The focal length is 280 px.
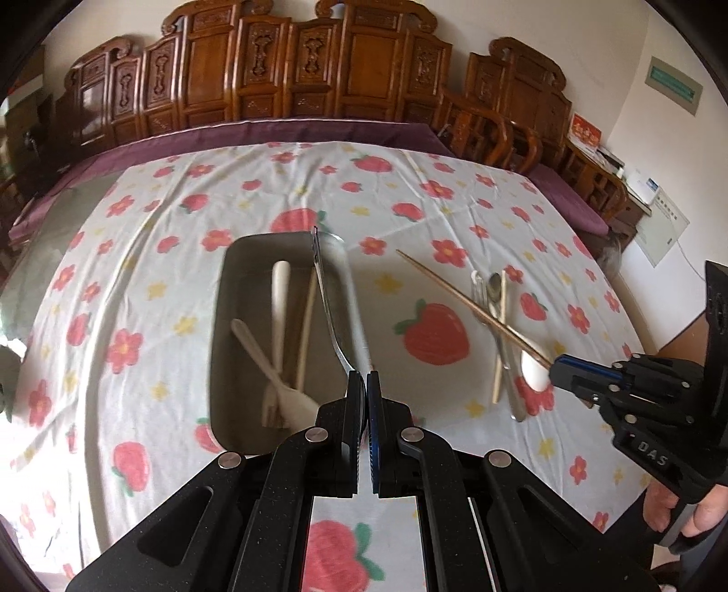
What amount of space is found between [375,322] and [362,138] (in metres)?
0.83

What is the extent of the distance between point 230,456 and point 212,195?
1.461 feet

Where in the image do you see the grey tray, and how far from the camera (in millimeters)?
(219, 328), 211 millimeters

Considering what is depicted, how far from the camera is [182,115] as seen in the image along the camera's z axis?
0.81 m

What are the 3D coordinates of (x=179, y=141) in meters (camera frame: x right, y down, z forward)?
(-0.705, -0.646, 0.755)

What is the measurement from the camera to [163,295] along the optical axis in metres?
0.27

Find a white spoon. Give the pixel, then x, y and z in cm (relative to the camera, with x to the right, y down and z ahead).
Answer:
(280,314), at (-7.4, 0.4, 24.3)

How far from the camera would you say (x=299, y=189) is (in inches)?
16.26

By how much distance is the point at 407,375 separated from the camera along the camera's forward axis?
0.26 meters

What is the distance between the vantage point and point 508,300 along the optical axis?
34.3cm

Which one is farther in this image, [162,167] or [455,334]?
[162,167]

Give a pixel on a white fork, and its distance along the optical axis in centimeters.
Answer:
[260,360], 23.6 centimeters

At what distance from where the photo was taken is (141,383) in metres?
0.21

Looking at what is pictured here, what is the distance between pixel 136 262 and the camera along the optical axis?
286 millimetres

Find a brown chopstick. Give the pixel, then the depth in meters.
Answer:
[473,306], 0.323 meters

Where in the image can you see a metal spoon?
[327,313]

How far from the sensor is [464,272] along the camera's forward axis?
1.176ft

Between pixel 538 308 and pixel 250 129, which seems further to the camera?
pixel 250 129

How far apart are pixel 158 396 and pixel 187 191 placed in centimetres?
35.7

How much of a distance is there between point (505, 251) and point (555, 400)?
0.808 ft

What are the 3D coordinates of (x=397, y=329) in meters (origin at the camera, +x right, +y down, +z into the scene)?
(0.036, 0.020, 0.290)

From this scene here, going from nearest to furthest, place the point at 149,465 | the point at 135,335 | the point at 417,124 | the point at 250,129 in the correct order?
the point at 149,465
the point at 135,335
the point at 250,129
the point at 417,124

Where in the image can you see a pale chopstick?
(306, 328)
